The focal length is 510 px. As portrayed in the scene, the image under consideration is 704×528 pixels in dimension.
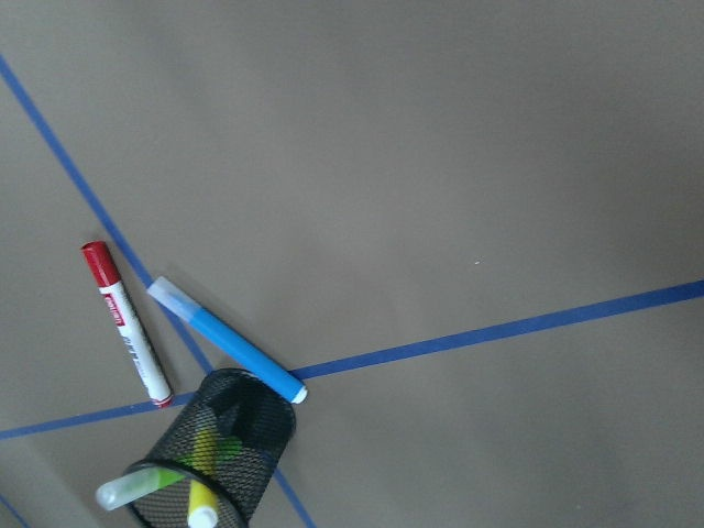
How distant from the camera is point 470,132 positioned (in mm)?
260

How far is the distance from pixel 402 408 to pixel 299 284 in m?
0.115

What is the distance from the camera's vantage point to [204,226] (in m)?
0.331

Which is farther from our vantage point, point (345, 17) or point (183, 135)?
point (183, 135)

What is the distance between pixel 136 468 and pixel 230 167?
0.639 feet

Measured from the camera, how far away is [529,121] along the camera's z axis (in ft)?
0.819

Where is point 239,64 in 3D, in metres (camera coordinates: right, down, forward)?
(-0.061, -0.107, 0.275)

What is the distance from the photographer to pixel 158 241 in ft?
1.141

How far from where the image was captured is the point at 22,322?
42.9 cm

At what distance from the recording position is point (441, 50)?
0.245 metres

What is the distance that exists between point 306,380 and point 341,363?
35 mm

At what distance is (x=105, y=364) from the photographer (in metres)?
0.425

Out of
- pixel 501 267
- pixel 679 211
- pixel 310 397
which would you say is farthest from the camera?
pixel 310 397

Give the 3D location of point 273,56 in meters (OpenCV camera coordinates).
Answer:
(-0.042, -0.109, 0.268)

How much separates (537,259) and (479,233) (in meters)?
0.035

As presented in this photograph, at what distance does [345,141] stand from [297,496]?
12.30 inches

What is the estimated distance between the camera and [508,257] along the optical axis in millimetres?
284

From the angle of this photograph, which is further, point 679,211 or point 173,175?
point 173,175

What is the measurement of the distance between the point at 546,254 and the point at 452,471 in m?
0.185

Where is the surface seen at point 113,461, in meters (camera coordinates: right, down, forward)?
(-0.230, 0.192, 0.488)

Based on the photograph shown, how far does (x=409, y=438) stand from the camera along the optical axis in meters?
0.367

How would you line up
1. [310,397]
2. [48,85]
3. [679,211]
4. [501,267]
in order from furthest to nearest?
[310,397] → [48,85] → [501,267] → [679,211]

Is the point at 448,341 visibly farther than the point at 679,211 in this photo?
Yes
